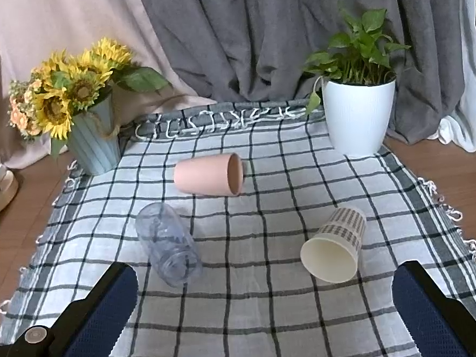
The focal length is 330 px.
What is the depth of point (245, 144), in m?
0.706
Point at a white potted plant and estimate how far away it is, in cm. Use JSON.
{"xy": [357, 75], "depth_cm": 56.8}
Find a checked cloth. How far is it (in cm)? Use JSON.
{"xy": [258, 345], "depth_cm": 34.7}
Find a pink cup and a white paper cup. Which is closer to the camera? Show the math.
Pink cup: pixel (216, 174), depth ≈ 53.4 cm
White paper cup: pixel (330, 255), depth ≈ 39.4 cm
Depths: 39.4 < 53.4
Closer to the camera: white paper cup
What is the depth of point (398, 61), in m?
0.613
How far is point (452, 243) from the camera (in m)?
0.427
